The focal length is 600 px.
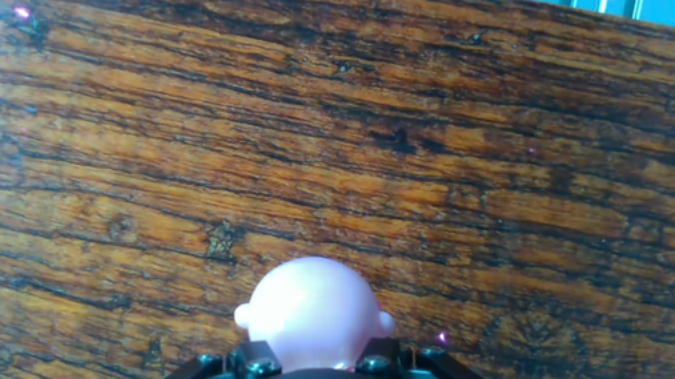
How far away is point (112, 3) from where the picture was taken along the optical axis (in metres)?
0.370

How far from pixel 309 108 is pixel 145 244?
12.9 cm

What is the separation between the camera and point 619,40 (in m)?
0.373

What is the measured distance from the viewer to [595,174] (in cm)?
36.8

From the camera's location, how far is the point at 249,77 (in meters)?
0.369

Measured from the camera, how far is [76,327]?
0.359 m

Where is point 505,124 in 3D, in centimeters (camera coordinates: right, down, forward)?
(10.3, -4.0, 36.9)

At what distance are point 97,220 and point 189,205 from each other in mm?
56

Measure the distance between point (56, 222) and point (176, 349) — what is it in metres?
0.105

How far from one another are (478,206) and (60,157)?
256 millimetres

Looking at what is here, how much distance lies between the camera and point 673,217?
0.368 meters

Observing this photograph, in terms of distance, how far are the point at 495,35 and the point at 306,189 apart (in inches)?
5.93

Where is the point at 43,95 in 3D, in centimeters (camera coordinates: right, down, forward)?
(-18.0, -5.8, 36.7)

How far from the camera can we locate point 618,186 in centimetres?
36.8

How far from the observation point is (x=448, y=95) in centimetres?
37.0

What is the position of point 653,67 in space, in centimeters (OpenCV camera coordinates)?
(19.4, -7.5, 37.3)

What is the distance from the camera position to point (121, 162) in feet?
1.199

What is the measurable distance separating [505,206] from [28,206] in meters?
0.288
